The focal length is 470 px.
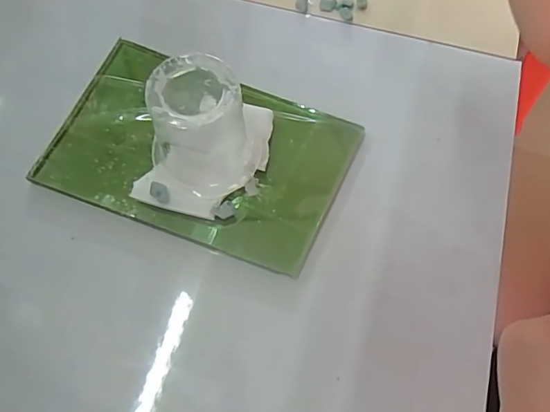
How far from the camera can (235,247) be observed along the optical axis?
158 millimetres

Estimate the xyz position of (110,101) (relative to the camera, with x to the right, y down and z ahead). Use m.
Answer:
(-0.063, -0.040, 0.179)

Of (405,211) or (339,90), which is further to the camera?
(339,90)

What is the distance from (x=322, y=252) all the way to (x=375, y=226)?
0.022m

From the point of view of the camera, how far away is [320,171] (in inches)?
6.64

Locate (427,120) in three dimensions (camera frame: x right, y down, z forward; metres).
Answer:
(0.059, -0.033, 0.180)

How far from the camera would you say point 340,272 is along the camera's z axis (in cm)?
15.7

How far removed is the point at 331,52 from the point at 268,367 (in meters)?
0.128

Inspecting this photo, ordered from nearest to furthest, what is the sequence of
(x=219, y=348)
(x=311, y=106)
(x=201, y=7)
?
(x=219, y=348)
(x=311, y=106)
(x=201, y=7)

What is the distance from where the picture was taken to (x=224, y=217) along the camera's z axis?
6.28 inches

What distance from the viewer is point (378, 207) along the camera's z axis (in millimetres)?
168

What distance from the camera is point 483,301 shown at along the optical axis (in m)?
0.154

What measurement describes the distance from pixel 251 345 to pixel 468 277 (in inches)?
2.99

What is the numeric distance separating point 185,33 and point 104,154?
0.065m

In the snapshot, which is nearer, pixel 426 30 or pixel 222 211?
pixel 222 211

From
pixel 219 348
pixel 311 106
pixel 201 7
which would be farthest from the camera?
pixel 201 7

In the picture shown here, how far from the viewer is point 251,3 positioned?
0.205 m

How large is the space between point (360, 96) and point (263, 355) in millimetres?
106

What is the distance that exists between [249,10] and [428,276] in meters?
0.134

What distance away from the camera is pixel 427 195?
0.553 ft

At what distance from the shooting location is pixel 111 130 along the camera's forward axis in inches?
6.85

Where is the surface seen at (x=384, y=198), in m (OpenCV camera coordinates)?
(0.040, -0.003, 0.169)

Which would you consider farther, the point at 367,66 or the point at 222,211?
the point at 367,66
